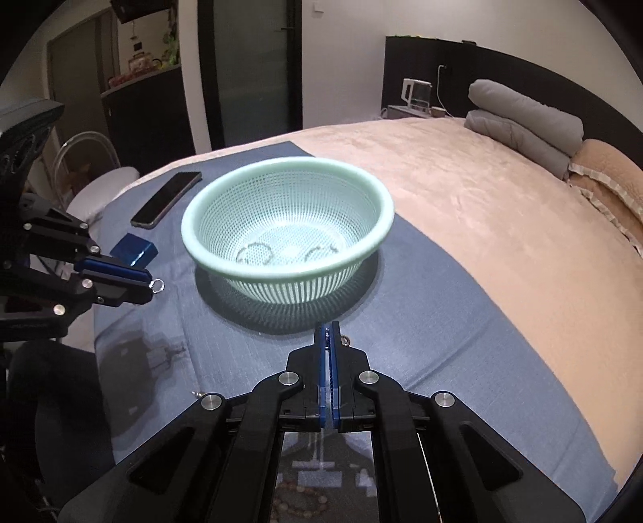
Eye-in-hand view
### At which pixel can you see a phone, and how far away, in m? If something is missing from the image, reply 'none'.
(166, 198), 0.379 m

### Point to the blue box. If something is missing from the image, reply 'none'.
(133, 250)

